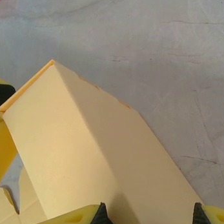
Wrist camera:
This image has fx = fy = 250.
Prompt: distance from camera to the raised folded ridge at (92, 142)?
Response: Estimated at 10.6cm.

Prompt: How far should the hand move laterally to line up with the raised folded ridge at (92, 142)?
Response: About 2.5cm left.

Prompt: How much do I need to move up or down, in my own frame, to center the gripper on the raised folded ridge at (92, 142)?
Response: That's 1.8cm up, gripper frame.

